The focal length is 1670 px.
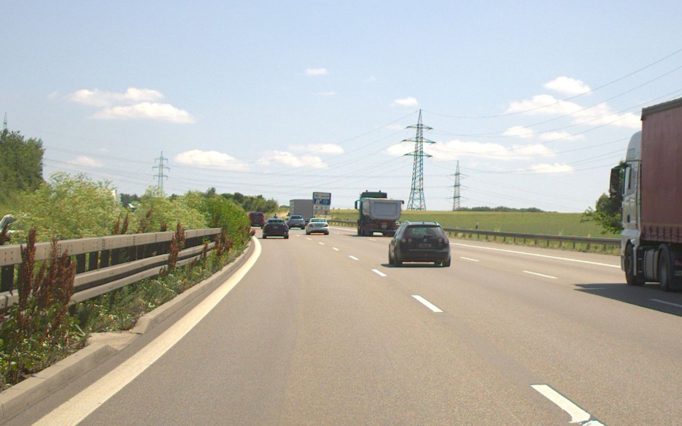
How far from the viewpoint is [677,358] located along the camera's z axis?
62.7 ft

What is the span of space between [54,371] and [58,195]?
49.6ft

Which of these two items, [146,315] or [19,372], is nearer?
[19,372]

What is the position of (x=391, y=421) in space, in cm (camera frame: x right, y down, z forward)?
(39, 159, 1280)

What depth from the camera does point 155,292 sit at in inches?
1050

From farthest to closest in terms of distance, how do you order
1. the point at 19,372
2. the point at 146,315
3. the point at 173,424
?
1. the point at 146,315
2. the point at 19,372
3. the point at 173,424

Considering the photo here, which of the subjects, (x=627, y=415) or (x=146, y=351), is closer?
(x=627, y=415)

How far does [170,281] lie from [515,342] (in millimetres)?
10107

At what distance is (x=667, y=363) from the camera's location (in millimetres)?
18387

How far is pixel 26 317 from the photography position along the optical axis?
14.6 metres

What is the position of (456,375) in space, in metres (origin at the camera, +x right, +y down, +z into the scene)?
(1.17, 1.63, 16.90)

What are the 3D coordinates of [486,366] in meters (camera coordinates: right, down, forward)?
(1.55, 1.62, 17.71)

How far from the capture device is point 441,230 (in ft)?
171

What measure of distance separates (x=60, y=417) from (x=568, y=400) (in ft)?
14.4

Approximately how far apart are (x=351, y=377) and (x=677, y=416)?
13.4 ft

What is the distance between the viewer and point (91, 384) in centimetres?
1558

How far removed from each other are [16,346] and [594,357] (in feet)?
23.4

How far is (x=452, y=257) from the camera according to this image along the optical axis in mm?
51448

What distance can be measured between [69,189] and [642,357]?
13946 mm

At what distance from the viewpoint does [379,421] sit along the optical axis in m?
12.8

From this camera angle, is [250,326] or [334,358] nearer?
[334,358]

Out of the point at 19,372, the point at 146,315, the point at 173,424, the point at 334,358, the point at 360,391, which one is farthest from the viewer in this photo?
the point at 146,315

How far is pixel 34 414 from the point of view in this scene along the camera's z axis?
12.9m
